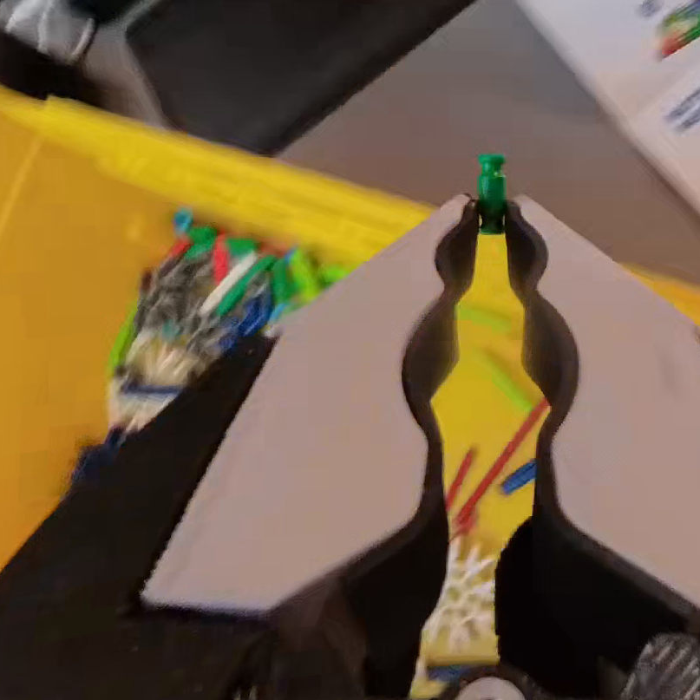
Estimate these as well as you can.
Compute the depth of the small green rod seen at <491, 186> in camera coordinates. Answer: 13cm
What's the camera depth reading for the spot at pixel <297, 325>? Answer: 10cm
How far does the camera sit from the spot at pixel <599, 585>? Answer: 7cm
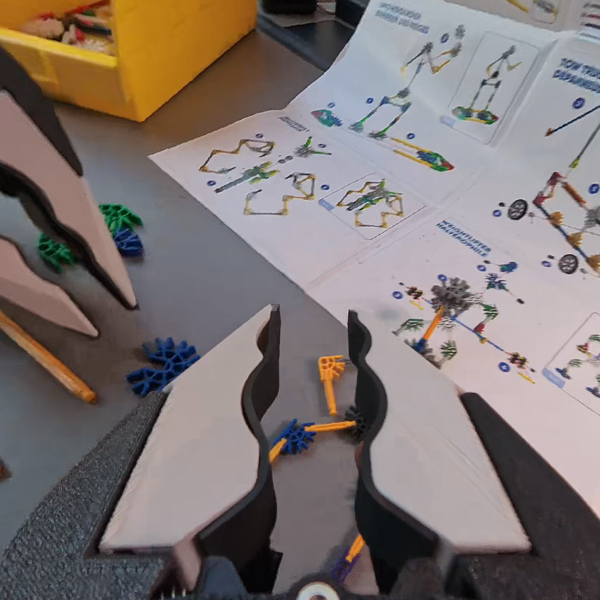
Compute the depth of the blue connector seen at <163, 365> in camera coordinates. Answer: 21cm
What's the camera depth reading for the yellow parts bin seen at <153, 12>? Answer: 34cm
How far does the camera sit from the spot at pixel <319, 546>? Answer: 16cm
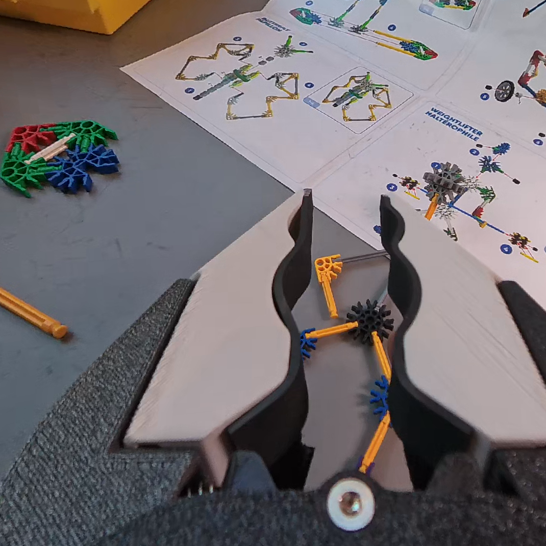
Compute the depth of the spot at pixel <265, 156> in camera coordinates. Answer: 27cm
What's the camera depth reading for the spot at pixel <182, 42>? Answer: 35cm
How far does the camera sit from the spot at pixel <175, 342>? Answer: 9cm
